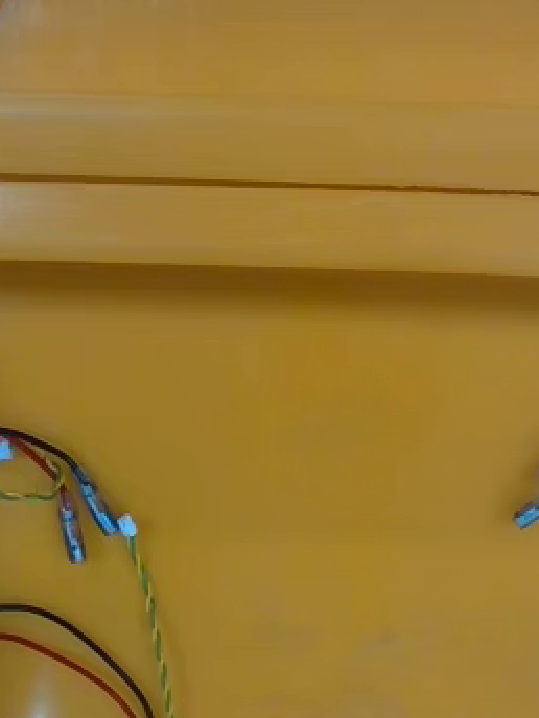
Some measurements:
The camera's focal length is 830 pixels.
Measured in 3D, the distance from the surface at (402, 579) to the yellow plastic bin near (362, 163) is 13.2 cm.
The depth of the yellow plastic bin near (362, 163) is 16.3 cm.
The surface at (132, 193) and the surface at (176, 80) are 6.9 cm apart.
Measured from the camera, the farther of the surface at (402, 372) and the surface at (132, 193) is the surface at (402, 372).
